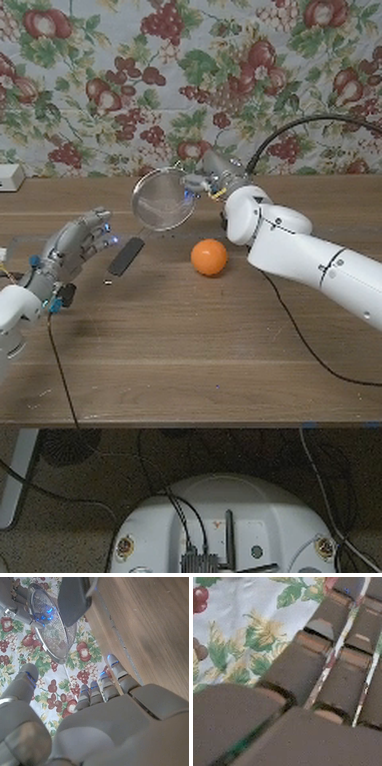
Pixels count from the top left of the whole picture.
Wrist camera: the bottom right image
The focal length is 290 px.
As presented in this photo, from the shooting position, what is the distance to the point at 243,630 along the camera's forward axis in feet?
1.418

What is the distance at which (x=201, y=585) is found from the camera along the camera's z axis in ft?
1.449

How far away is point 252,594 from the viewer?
431 mm

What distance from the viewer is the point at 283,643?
1.388ft
